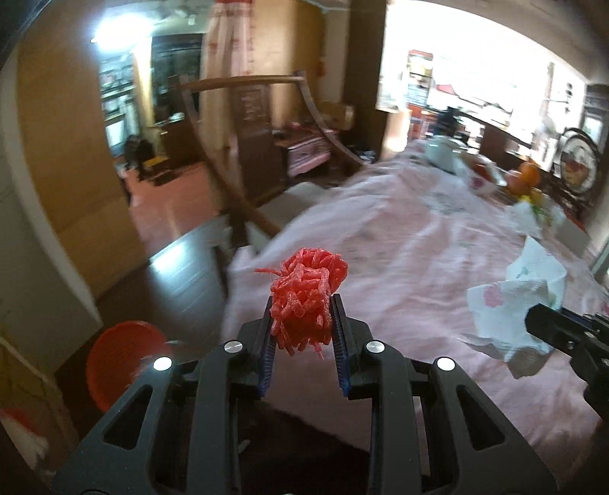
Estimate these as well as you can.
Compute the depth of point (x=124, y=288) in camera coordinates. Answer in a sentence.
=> That's 112.9 cm.
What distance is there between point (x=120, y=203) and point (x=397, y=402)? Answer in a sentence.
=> It's about 155.3 cm.
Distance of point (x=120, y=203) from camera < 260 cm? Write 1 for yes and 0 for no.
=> 1
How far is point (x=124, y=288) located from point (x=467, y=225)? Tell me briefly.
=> About 165.8 cm apart.
